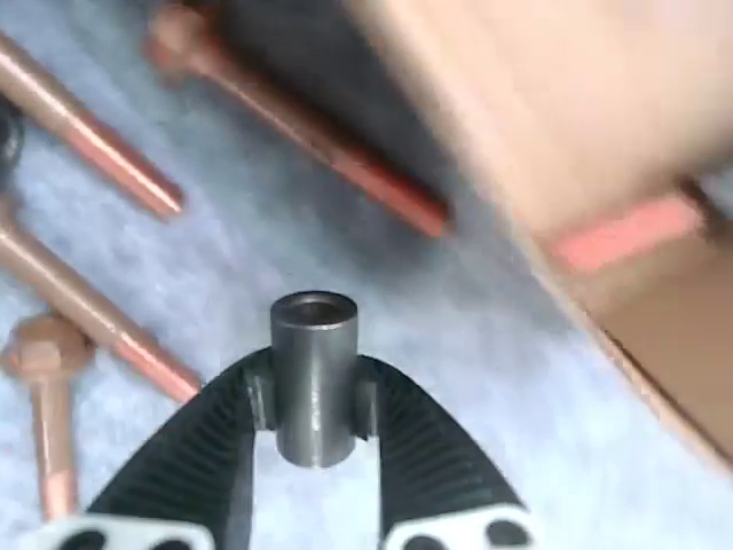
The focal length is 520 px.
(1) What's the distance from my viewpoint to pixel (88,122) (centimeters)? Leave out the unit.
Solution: 12
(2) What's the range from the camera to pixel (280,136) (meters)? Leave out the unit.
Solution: 0.12
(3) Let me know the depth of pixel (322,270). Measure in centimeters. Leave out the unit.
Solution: 14
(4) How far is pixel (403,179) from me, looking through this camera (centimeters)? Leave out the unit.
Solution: 13
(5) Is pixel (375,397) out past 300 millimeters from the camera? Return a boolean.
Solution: false
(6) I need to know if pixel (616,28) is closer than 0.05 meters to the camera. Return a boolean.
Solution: false
